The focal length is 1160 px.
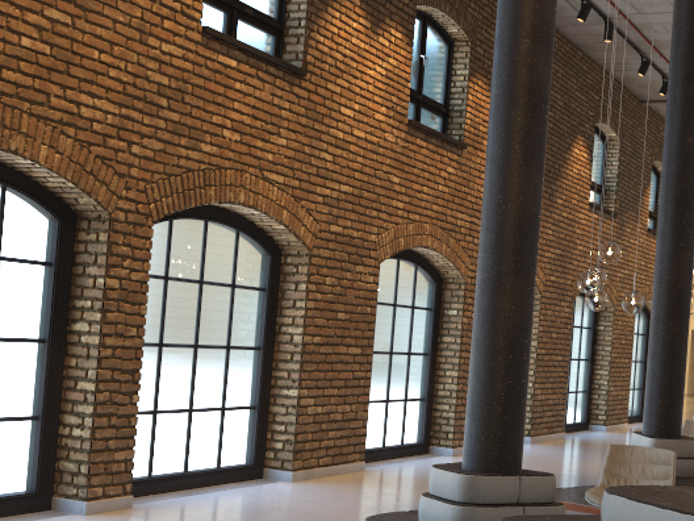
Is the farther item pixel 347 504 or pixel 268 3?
pixel 268 3

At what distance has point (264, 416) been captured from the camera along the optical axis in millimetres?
11278

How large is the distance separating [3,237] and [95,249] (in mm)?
692

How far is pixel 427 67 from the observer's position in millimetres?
13996

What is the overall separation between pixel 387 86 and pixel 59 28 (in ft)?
16.0

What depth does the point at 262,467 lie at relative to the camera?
37.0 ft

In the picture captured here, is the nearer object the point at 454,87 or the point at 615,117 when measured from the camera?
the point at 454,87

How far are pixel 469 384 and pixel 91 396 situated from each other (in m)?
3.09

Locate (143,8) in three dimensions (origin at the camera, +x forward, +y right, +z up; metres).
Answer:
(9.05, -1.53, 1.90)

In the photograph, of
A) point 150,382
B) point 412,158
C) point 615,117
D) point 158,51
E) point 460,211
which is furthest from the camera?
point 615,117

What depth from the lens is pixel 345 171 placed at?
1179cm

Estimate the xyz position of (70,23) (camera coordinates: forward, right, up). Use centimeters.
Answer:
(836, -191, 165)

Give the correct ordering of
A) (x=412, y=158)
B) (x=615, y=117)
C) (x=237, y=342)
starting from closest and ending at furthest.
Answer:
(x=237, y=342) < (x=412, y=158) < (x=615, y=117)

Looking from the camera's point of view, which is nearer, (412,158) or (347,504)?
(347,504)

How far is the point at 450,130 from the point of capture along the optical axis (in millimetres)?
14416

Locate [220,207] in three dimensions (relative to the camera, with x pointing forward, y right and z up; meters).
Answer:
(10.51, -1.12, 0.47)

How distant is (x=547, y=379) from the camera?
17453 mm

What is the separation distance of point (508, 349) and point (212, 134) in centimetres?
387

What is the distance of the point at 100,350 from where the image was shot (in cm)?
875

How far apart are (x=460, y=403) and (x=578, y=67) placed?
633 centimetres

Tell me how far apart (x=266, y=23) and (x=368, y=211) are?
236cm

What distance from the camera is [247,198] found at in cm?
1032

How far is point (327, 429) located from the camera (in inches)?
462
